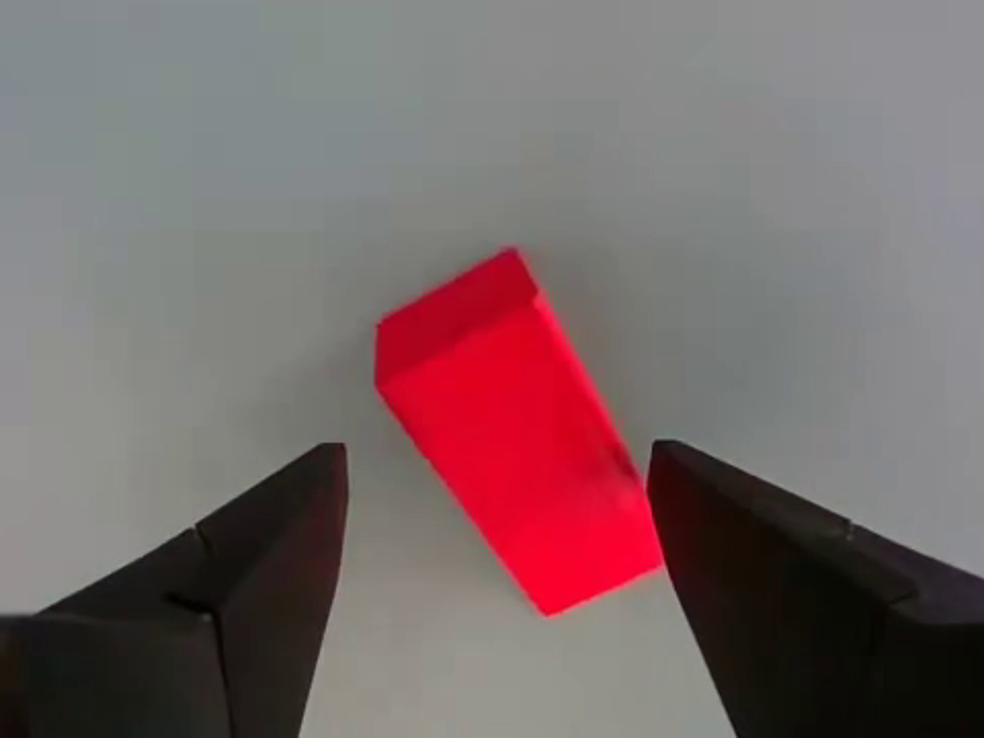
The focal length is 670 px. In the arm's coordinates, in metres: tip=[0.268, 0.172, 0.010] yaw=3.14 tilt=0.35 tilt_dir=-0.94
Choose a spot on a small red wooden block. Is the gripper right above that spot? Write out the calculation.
Small red wooden block: pixel (515, 435)
Going straight down, the gripper lands at: (517, 480)
Offset right in the image ≈ 0.000 m
Offset up in the image ≈ 0.008 m
Image right, in the arm's axes = (cos(yaw), sin(yaw)) = (cos(3.14), sin(3.14)) = (-1.000, 0.002)
Image up, in the arm's axes = (-sin(yaw), cos(yaw)) = (-0.002, -1.000)
Move = offset right × image right + offset up × image up = 0.000 × (-1.000, 0.002) + 0.008 × (-0.002, -1.000) = (0.000, -0.008) m
New position = tip + move = (0.268, 0.172) + (0.000, -0.008) = (0.268, 0.164) m
Distance to move = √(0.000² + (-0.008)²) = 0.008 m
Lined up (within 0.02 m)? 0.008 < 0.02, so yes
